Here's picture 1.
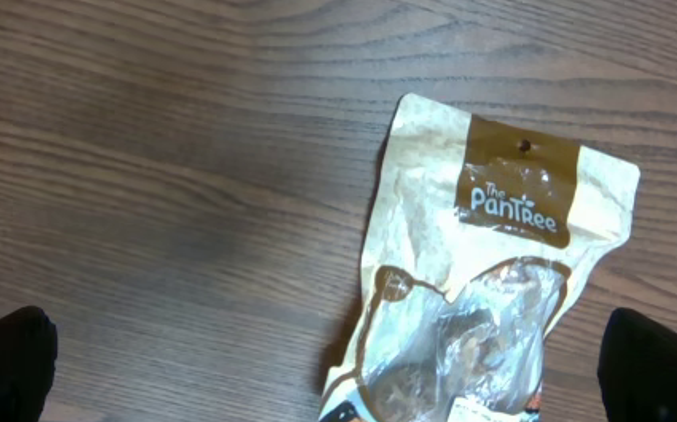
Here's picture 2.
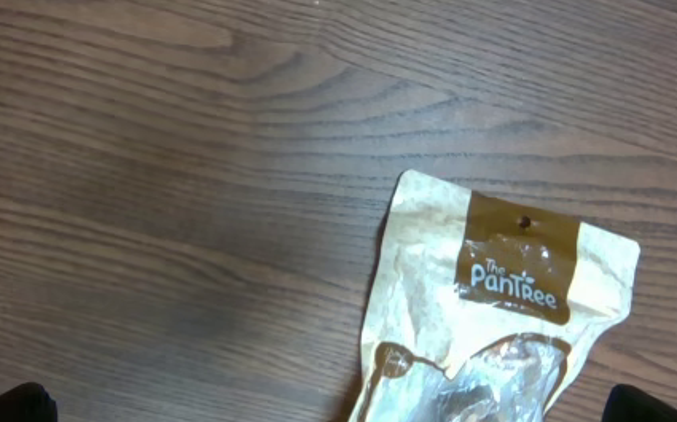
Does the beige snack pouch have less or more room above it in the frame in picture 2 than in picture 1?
More.
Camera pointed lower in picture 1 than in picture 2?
Yes.
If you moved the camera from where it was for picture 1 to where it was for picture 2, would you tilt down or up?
Up.
